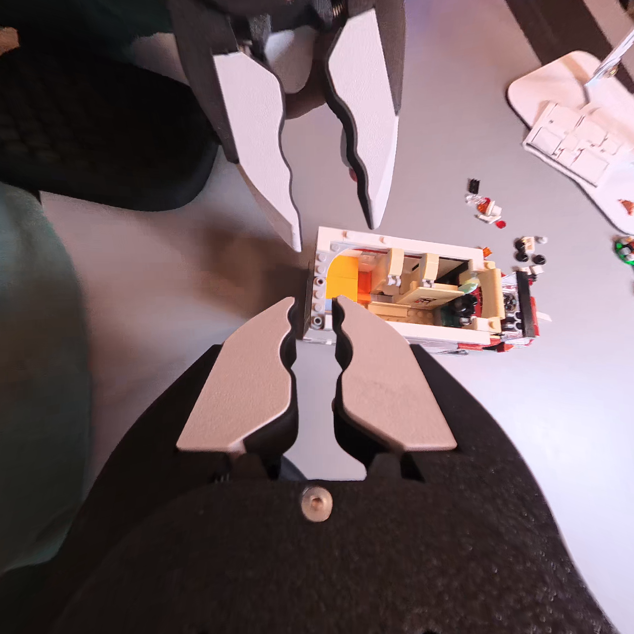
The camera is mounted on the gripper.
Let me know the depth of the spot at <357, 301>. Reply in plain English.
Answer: It's 20.0 cm away.
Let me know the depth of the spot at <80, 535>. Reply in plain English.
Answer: It's 4.9 cm away.
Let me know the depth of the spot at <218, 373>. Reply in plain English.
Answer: It's 8.3 cm away.
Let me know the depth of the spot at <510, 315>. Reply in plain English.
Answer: It's 18.7 cm away.
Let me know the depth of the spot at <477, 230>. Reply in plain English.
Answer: It's 26.6 cm away.
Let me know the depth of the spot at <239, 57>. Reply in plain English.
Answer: It's 11.7 cm away.
